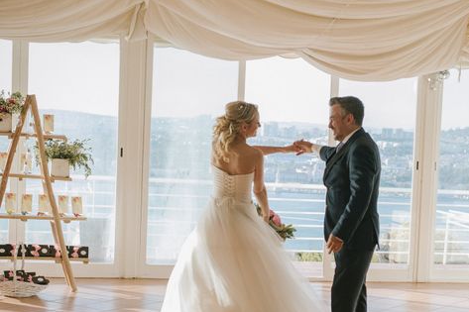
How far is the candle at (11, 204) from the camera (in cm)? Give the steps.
Edge pixels: (10, 191), (10, 213)
Physical size ≈ 20.7 cm
Size in pixels = 213 - 191 = 22 px
Focal length ≈ 870 px
Depth = focal length × physical size / size in pixels = 870 × 20.7 / 22 = 818.6 cm
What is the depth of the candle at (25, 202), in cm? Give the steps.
Edge pixels: (27, 193), (25, 214)
Physical size ≈ 19.9 cm
Size in pixels = √((27 - 25)² + (214 - 193)²) = 21 px
Depth = focal length × physical size / size in pixels = 870 × 19.9 / 21 = 824.4 cm
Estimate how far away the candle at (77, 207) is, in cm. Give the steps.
Edge pixels: (76, 196), (77, 217)
Physical size ≈ 20.6 cm
Size in pixels = √((77 - 76)² + (217 - 196)²) = 21 px
Depth = focal length × physical size / size in pixels = 870 × 20.6 / 21 = 853.4 cm
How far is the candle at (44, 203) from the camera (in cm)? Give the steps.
Edge pixels: (43, 193), (43, 214)
Physical size ≈ 20.6 cm
Size in pixels = 214 - 193 = 21 px
Depth = focal length × physical size / size in pixels = 870 × 20.6 / 21 = 853.4 cm
